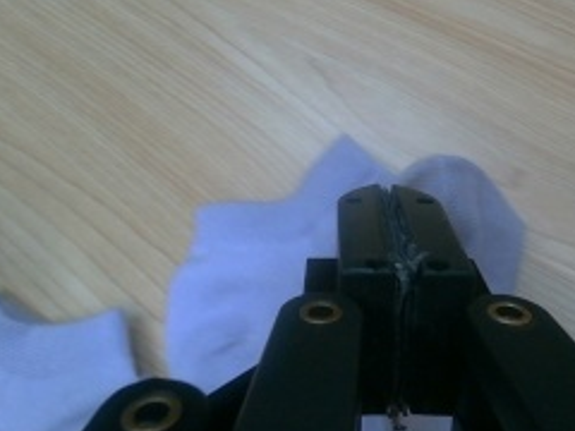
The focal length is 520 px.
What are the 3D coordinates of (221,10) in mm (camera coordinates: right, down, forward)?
(-29, -93, 238)

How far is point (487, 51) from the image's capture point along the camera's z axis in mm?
201

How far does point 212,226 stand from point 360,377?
0.430 feet

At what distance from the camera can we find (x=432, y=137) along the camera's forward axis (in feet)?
0.632

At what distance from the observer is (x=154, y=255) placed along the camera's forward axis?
198mm

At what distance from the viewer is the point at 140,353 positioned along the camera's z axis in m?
0.184

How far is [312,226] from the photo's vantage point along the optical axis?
0.183 meters

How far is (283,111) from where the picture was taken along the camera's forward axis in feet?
0.691

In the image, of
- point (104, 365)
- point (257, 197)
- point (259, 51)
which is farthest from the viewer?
point (259, 51)

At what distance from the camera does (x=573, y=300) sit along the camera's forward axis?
0.525 ft

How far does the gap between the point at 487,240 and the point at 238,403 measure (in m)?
0.129

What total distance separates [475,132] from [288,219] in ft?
0.253

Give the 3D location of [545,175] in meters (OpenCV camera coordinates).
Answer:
(0.092, -0.014, 0.178)

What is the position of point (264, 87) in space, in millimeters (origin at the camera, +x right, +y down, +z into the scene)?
(-9, -53, 217)

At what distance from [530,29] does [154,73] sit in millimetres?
160

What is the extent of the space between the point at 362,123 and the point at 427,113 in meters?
0.025

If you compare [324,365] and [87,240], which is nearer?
[324,365]

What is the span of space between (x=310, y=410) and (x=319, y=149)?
15.2 centimetres

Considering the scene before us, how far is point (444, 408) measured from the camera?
79 millimetres

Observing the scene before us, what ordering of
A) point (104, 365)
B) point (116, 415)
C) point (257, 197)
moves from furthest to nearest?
point (257, 197), point (104, 365), point (116, 415)

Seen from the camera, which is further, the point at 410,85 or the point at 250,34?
the point at 250,34

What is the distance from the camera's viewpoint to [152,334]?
0.612ft
